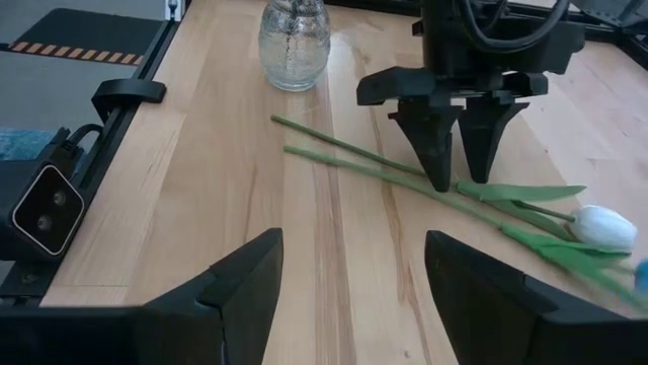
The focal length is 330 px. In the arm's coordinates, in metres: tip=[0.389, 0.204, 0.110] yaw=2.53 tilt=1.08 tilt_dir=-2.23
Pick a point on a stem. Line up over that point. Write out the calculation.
Stem: pixel (565, 217)
Spot straight below the gripper: (327, 343)
Offset right in the image: about 0.214 m
Offset up in the image: about 0.110 m
Image right, in the arm's axes = (cos(yaw), sin(yaw)) = (cos(2.53), sin(2.53)) = (-0.819, 0.574)
Image up, in the arm's axes = (-sin(yaw), cos(yaw)) = (-0.574, -0.819)
Move = offset right * image right + offset up * image up = 0.214 * (-0.819, 0.574) + 0.110 * (-0.574, -0.819) = (-0.238, 0.033) m
New position = tip + move = (0.389, 0.204) + (-0.238, 0.033) = (0.151, 0.237) m
Length of the move = sqrt((-0.238)^2 + 0.033^2) = 0.240 m
Lined up before moving (within 0.02 m)? 0.240 >= 0.02, so no
